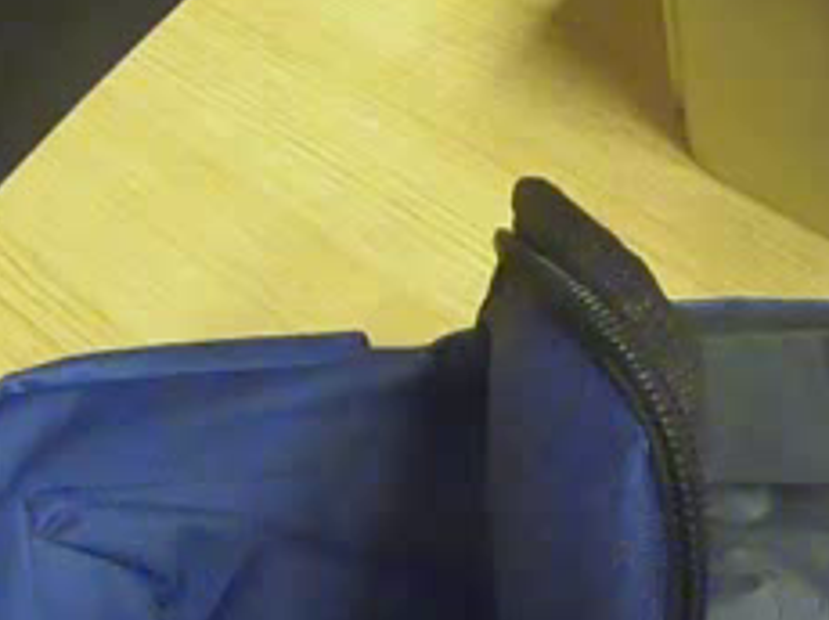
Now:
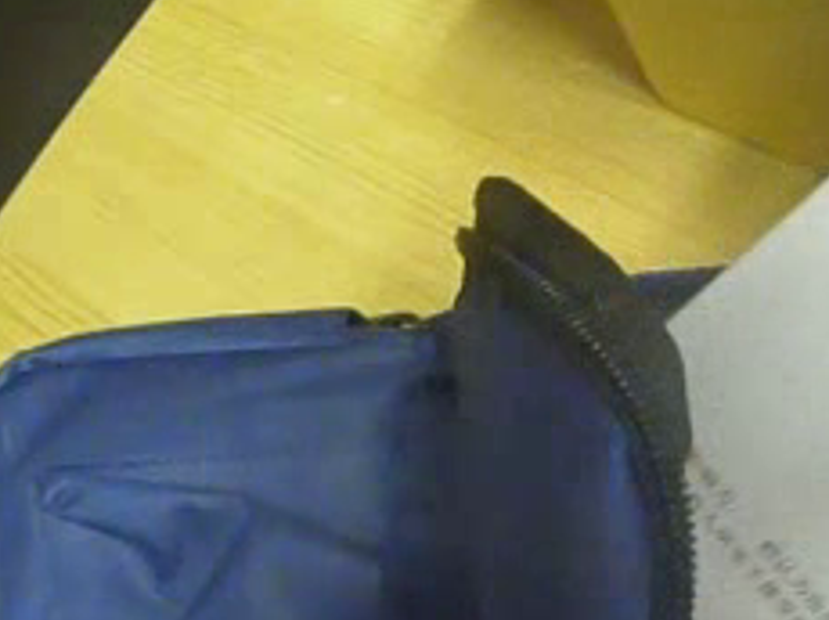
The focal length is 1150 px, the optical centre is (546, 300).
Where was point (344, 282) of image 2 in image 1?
[365, 306]
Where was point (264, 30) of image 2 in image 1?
[299, 43]
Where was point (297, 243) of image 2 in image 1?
[318, 261]
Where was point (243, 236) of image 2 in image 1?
[258, 242]
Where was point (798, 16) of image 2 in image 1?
out of view
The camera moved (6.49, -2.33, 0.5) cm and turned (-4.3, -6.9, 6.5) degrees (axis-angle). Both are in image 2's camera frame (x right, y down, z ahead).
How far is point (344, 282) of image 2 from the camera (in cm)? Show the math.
Same point in image 1: (365, 306)
Lens distortion: small
Without the rotation = (365, 306) rotated by (4.3, 6.9, -6.5) degrees = (501, 233)
Parallax in x = 501 − 344 = 157 px
Pixels from centre = 501 − 546 = -45 px
Depth = (focal length × move right − pixels from centre × move ahead) ÷ parallax = (1150 × 6.49 − (-45) × 0.5) ÷ 157 = (7463.5 − (-22.5)) ÷ 157 = 7486 ÷ 157 = 47.7 cm
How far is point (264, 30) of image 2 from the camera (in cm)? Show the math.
Same point in image 1: (299, 43)
Lens distortion: too large to triangulate
Depth ≈ 54.3 cm
